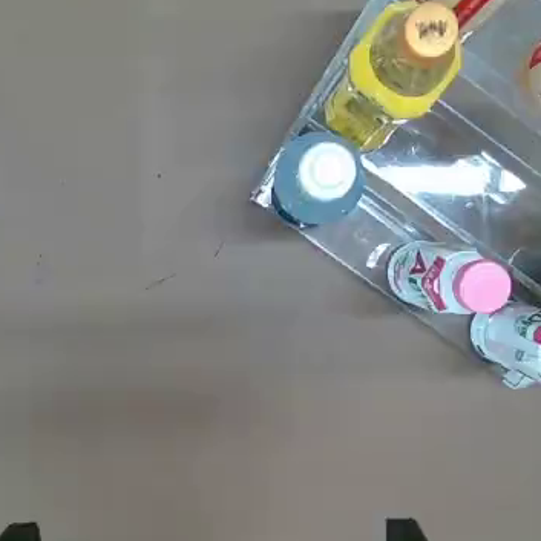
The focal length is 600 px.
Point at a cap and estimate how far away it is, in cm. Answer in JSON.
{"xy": [483, 284], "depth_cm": 44.0}
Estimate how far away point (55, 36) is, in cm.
61.3
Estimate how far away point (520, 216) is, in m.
0.56
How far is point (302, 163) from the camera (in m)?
0.41
